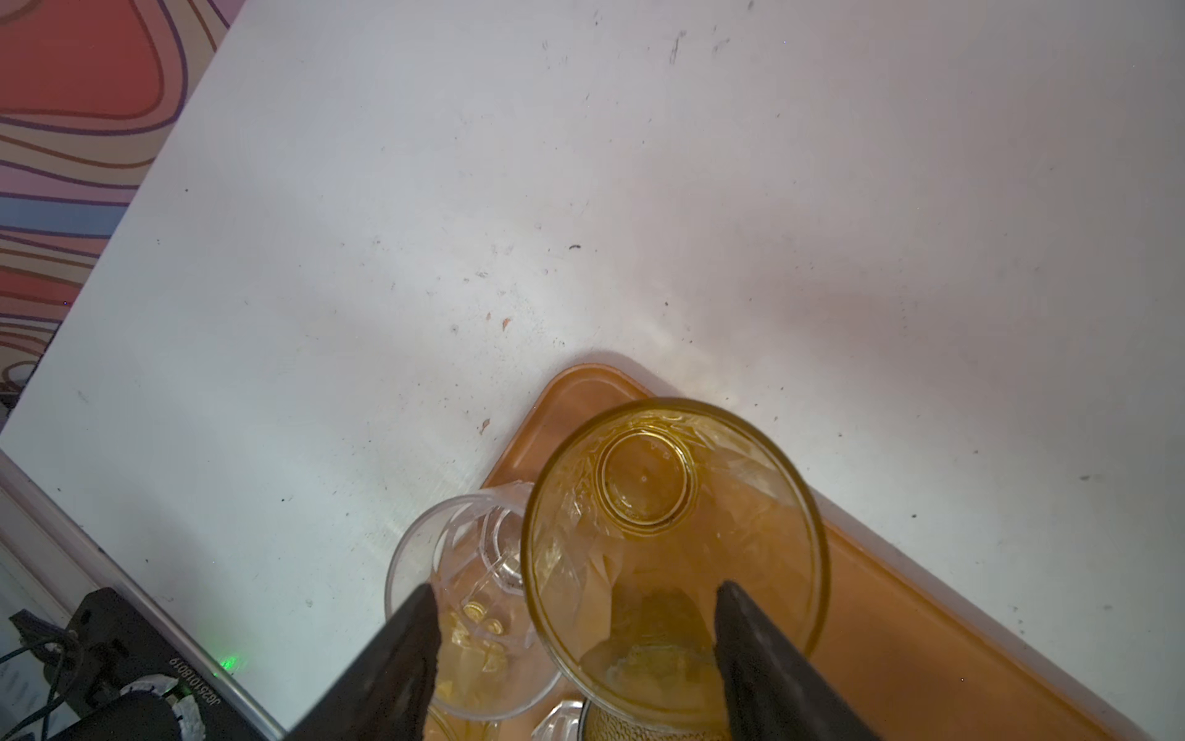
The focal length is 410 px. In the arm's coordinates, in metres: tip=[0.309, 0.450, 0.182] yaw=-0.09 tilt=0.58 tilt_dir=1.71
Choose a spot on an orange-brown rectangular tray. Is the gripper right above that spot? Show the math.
Orange-brown rectangular tray: at (927, 680)
Where the gripper would land: (605, 484)
Offset right in the picture ~ 0.172 m
Offset up in the picture ~ -0.095 m
Picture right, in the arm's axes = (cos(yaw), sin(yaw)) = (cos(-0.09), sin(-0.09)) = (0.996, -0.090)
Picture up, in the arm's axes = (-sin(yaw), cos(yaw)) = (0.090, 0.996)
Move = offset right * picture right + offset up * picture up = 0.172 * (0.996, -0.090) + (-0.095) * (0.090, 0.996) = (0.163, -0.110) m
Target = tip + move = (0.309, 0.450) + (0.163, -0.110) = (0.472, 0.340) m
Distance to move = sqrt(0.163**2 + (-0.110)**2) = 0.197 m
Lined up (within 0.02 m)? 0.197 >= 0.02, so no
